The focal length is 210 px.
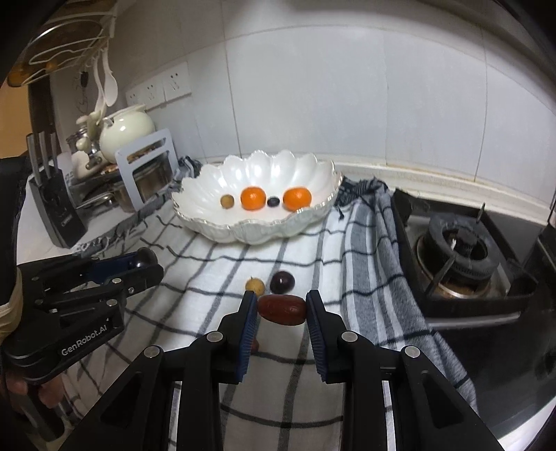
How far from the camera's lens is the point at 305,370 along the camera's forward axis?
0.17 meters

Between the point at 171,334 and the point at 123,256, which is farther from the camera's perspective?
the point at 171,334

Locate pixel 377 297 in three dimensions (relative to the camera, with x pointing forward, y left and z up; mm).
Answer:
(201, -100, -61)

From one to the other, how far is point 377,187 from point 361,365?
0.35 m

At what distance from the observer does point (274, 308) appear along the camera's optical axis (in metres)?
0.12

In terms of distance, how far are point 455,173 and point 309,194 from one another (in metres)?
0.38

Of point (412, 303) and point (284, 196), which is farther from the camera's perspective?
point (284, 196)

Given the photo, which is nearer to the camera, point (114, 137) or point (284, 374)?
point (284, 374)

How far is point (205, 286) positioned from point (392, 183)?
424mm

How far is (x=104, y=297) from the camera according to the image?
0.301ft

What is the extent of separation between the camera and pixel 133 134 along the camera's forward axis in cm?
37.1

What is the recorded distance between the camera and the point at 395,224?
0.25m

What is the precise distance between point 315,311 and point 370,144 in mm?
420

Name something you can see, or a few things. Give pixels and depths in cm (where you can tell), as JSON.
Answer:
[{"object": "knife block", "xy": [56, 204]}, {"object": "white scalloped bowl", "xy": [305, 216], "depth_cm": 25.7}, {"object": "gas stove", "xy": [462, 249], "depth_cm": 19.8}, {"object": "reddish-brown date", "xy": [281, 309], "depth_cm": 11.7}, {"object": "yellow-brown fruit", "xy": [255, 284], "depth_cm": 22.9}, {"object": "dark grape", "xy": [281, 281], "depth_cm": 22.8}]

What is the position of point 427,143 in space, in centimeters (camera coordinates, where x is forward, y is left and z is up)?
(35.1, -31.9, 20.8)

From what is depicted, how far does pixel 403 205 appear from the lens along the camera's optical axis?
0.28 m

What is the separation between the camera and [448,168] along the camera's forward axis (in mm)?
365

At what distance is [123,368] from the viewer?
157 millimetres
